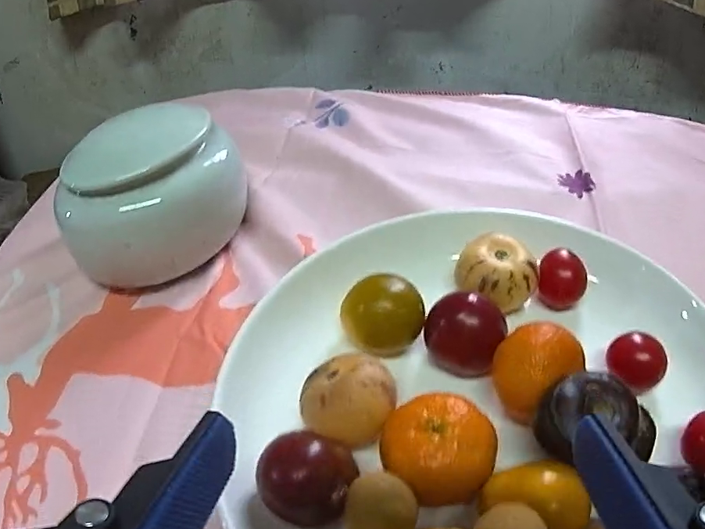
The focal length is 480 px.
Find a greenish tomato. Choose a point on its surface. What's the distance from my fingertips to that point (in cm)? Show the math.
Where the fingertips would meet: at (401, 409), depth ≈ 13.1 cm
Greenish tomato: at (383, 312), depth ≈ 22.4 cm
Ahead = object depth - fingertip depth = 22.4 - 13.1 = 9.3 cm
Right of the fingertips ≈ -0.9 cm
Down from the fingertips ≈ -2.2 cm
Distance = √(ahead² + right² + down²) = √(9.3² + (-0.9)² + (-2.2)²) = 9.6 cm
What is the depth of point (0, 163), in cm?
96.4
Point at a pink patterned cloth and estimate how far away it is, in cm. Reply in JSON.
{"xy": [637, 178], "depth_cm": 35.7}
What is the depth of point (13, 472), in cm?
17.8
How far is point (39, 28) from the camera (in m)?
0.75
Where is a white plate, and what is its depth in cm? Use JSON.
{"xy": [277, 336], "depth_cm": 22.9}
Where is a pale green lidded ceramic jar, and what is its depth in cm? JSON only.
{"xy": [150, 202], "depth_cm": 24.7}
